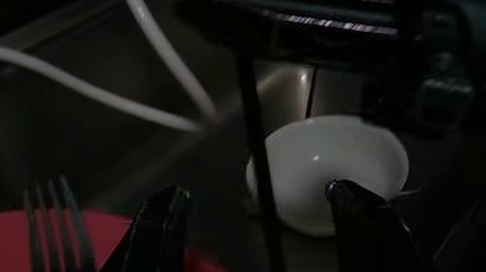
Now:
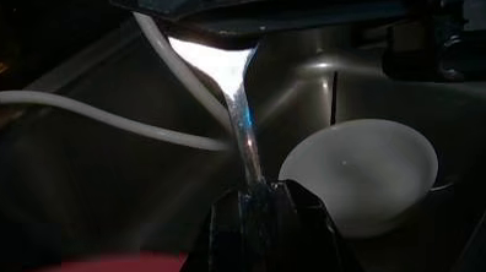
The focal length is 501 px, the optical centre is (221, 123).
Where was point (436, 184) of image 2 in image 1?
[404, 188]
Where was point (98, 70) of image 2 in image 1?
[72, 33]
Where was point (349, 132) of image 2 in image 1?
[323, 128]
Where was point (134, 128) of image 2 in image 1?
[103, 97]
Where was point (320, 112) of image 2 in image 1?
[297, 102]
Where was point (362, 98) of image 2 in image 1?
[340, 93]
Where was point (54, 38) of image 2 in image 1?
out of view
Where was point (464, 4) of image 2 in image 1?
moved
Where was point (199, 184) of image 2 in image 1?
[165, 164]
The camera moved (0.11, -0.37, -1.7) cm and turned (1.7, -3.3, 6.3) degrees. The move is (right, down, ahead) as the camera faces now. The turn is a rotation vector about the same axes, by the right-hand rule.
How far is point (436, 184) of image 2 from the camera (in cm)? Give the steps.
Match in image 1: (404, 188)
Lens distortion: small
Without the rotation = (404, 188) rotated by (-1.7, 3.3, -6.3) degrees = (445, 182)
Disparity in x = 445 - 436 = 9 px, too small to triangulate
Estimated depth ≈ 46.6 cm
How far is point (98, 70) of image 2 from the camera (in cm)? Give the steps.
Match in image 1: (72, 33)
Lens distortion: small
Without the rotation = (72, 33) rotated by (-1.7, 3.3, -6.3) degrees = (96, 64)
Disparity in y = 64 - 70 = -6 px, too small to triangulate
Estimated depth ≈ 47.3 cm
